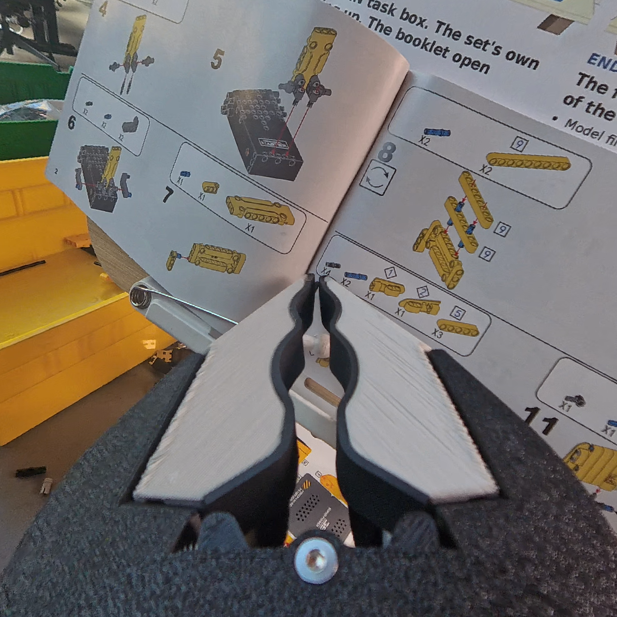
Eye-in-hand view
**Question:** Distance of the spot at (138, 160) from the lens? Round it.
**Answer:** 7 inches

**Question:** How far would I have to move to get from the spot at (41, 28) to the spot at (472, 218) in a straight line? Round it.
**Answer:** 172 inches

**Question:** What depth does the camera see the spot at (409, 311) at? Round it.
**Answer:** 6 inches

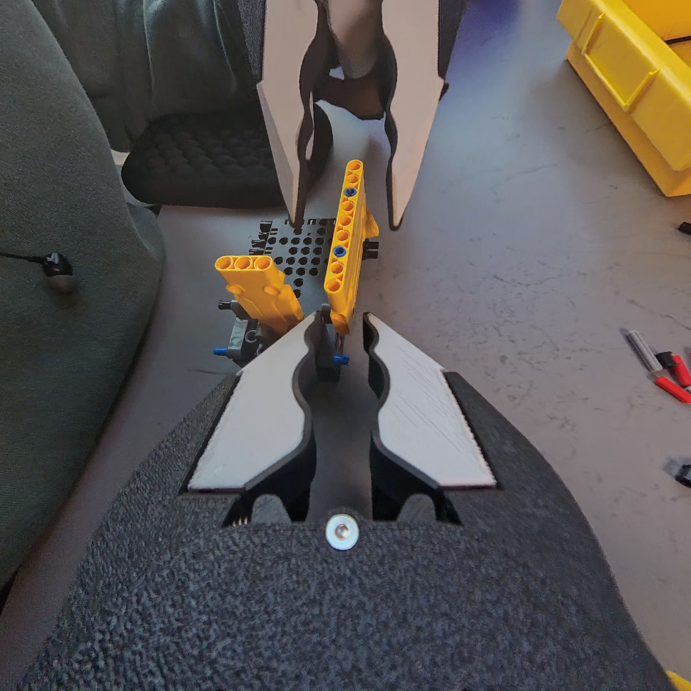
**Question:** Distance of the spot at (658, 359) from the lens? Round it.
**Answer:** 6 inches

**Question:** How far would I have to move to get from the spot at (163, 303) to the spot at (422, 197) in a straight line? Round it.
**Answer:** 8 inches

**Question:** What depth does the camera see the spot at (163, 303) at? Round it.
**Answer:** 8 inches

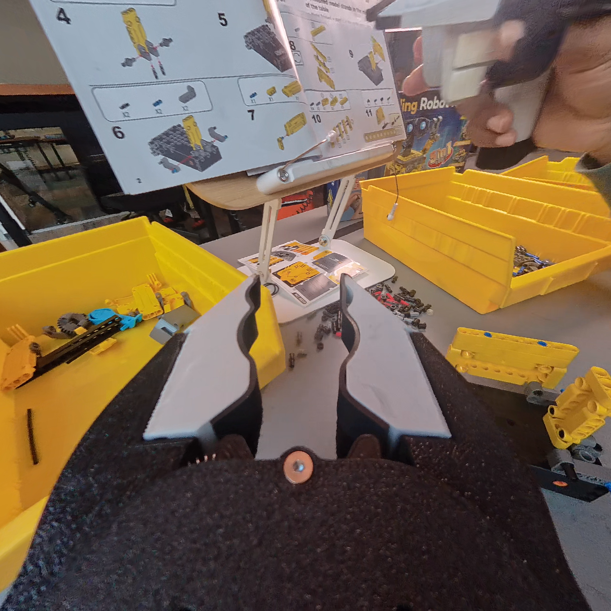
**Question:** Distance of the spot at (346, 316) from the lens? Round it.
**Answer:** 4 inches

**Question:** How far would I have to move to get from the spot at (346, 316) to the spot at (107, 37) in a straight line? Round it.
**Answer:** 9 inches

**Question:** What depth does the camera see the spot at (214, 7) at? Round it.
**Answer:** 7 inches

